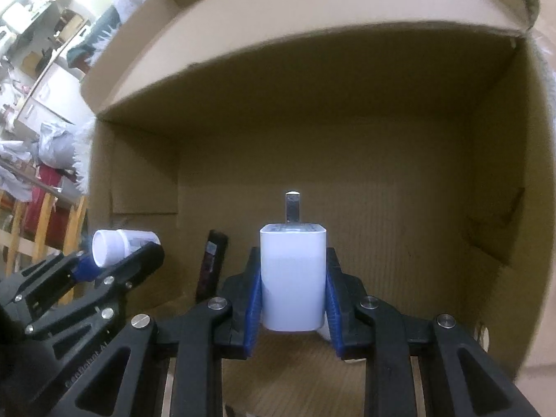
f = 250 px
Could a parallel gripper set to 5 cm close around the white charger plug? (Y/N) Answer: Y
